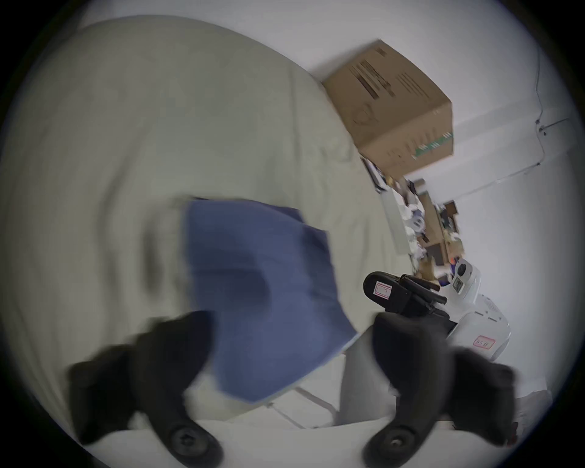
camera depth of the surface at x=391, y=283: 17.7 centimetres.
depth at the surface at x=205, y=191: 18.3 centimetres.
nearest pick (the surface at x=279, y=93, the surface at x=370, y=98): The surface at x=279, y=93.
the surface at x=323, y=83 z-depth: 77.9 centimetres.
